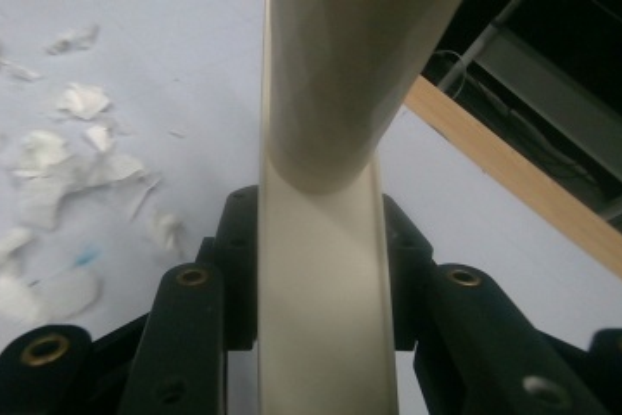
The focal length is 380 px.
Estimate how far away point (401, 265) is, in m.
0.08
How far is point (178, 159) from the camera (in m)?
0.22
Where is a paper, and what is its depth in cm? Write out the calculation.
Pixel: (83, 101)
Edges: (64, 92), (105, 108)
Apparent size = √((105 − 64)² + (108 − 92)²) = 44 px
Real size ≈ 2.5 cm
Distance from the camera = focal length × real size / apparent size = 380 × 2.5 / 44 = 21.6 cm
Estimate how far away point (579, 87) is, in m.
1.26
